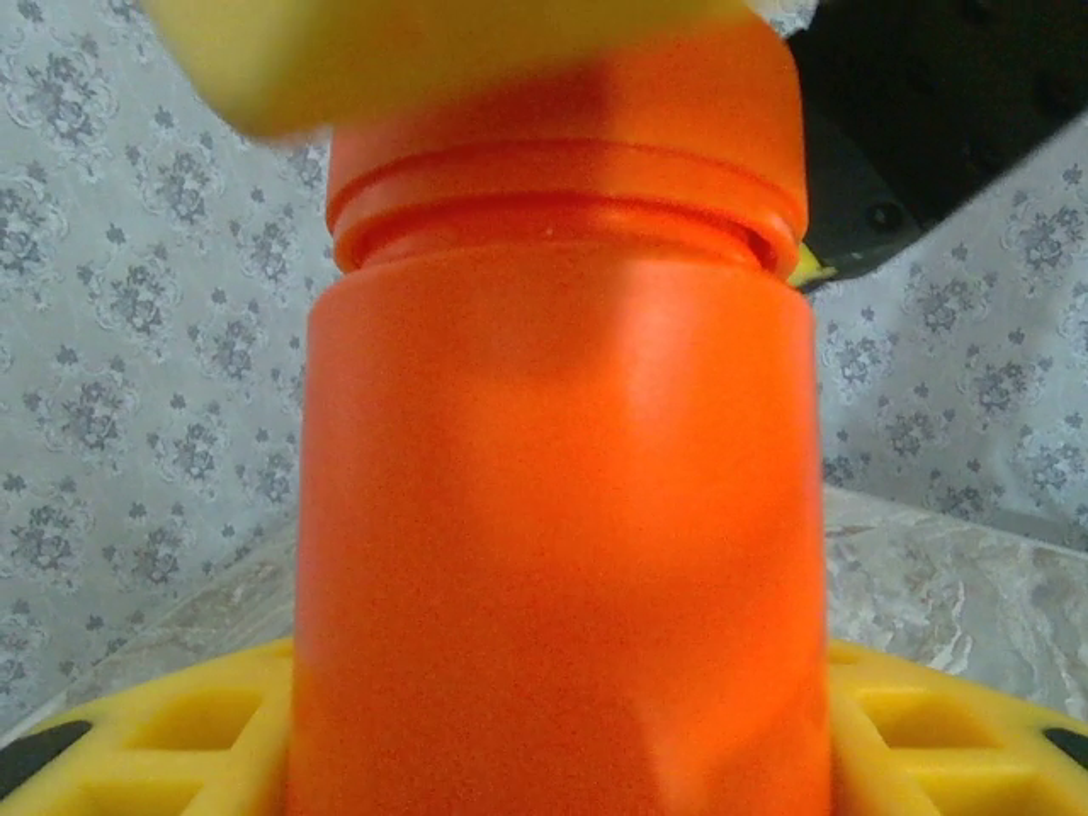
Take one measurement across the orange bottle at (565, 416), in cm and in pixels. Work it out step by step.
True span: about 4.6 cm
Endpoints: (303, 416), (816, 416)
Span in pixels = 816 - 303 = 513 px
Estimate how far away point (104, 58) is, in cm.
41.8
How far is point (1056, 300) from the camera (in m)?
0.519
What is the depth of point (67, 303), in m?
0.430
